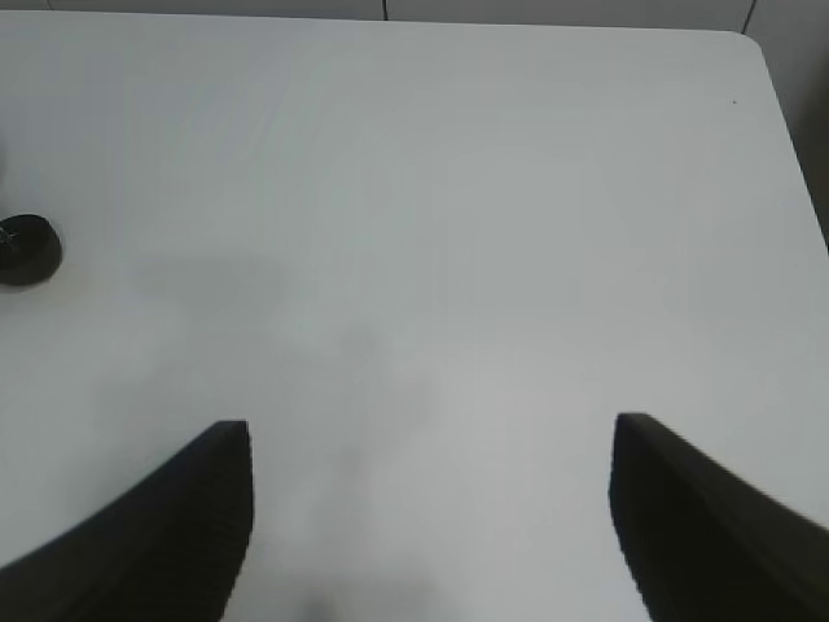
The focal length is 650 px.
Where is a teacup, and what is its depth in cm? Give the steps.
Position in the image: (26, 250)
Endpoints: (31, 214), (31, 285)
Size in pixels = 285 - 214 = 71 px
Actual size ~ 4.8 cm
Distance from the camera = focal length * actual size / size in pixels = 650 * 4.8 / 71 = 43.9 cm
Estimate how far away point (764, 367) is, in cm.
40.2
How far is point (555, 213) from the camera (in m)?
0.47
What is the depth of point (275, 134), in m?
0.51
